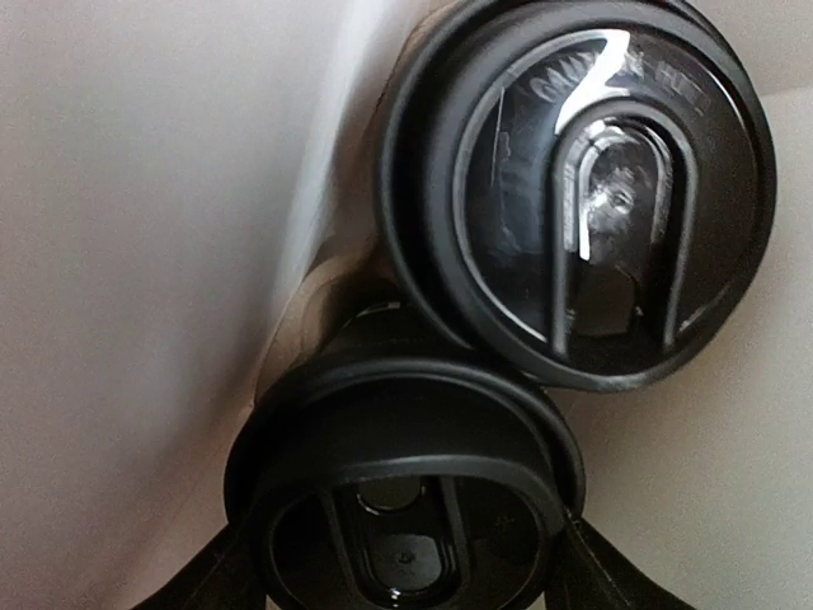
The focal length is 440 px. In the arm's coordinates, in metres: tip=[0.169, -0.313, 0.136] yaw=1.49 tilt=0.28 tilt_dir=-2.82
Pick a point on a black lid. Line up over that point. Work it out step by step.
Black lid: pixel (577, 174)
Going straight down, the gripper lands at: (406, 537)
Offset right in the picture ≈ 0.037 m
Offset up in the picture ≈ 0.081 m
Picture right, in the arm's axes = (cos(yaw), sin(yaw)) = (cos(1.49), sin(1.49)) = (0.081, 0.997)
Picture up, in the arm's axes = (-sin(yaw), cos(yaw)) = (-0.997, 0.081)
Move = offset right * picture right + offset up * picture up = 0.037 * (0.081, 0.997) + 0.081 * (-0.997, 0.081) = (-0.078, 0.043) m
Target = tip + move = (0.169, -0.313) + (-0.078, 0.043) = (0.091, -0.270) m
Length of the move = sqrt((-0.078)^2 + 0.043^2) = 0.089 m
Lined up before the move (within 0.02 m)? 0.089 >= 0.02, so no
